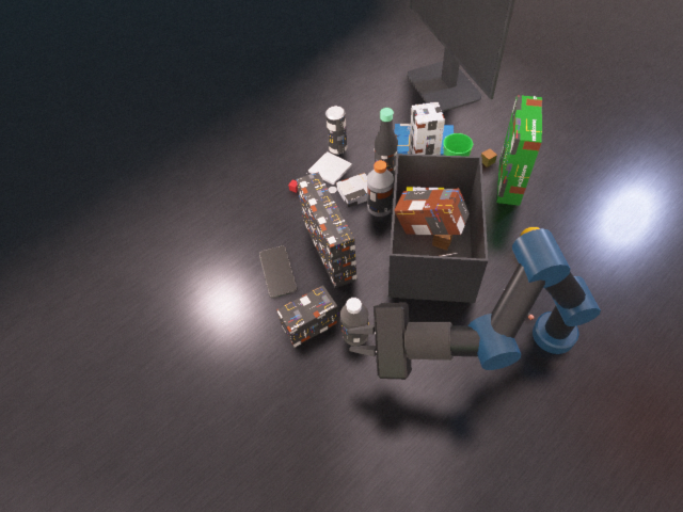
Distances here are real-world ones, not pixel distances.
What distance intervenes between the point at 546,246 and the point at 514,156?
0.458m

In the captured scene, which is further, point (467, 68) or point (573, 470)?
point (467, 68)

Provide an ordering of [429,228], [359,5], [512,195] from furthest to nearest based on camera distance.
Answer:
[359,5] > [512,195] > [429,228]

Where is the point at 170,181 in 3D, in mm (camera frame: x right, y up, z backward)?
(-485, 210, -1478)

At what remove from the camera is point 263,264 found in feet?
4.221

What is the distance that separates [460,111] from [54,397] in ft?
4.302

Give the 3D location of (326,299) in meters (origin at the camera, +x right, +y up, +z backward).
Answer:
(-0.034, -0.095, -1.142)

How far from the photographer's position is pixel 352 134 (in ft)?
5.082

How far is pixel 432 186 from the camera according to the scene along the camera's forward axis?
1.325m

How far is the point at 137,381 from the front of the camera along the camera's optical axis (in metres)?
1.135

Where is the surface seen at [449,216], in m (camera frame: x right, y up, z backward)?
(0.226, 0.083, -1.089)

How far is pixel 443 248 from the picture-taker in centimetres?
128.4

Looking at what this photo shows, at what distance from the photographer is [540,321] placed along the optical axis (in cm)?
112.7

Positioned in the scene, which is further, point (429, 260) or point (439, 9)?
point (439, 9)

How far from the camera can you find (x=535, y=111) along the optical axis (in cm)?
123.9

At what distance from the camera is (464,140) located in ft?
4.489

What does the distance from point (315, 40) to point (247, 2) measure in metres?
0.384

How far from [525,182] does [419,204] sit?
0.337m

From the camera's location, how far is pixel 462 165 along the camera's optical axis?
1.257 metres

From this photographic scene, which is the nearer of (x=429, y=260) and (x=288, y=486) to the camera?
(x=288, y=486)

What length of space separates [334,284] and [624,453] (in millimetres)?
679

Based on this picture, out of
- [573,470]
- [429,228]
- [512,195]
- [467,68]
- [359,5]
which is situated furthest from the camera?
[359,5]

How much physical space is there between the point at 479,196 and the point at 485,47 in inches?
17.11
